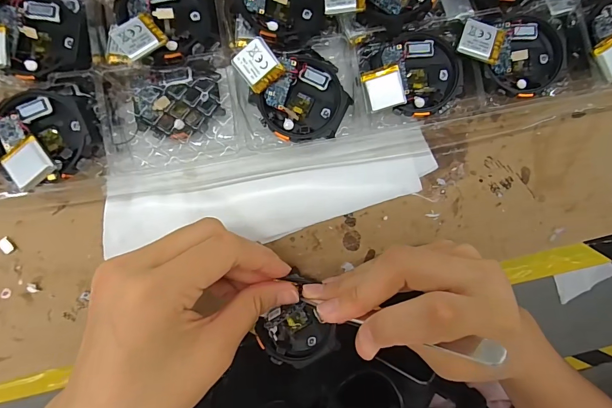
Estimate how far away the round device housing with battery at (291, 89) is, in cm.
20.7
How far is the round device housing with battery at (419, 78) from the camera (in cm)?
21.2
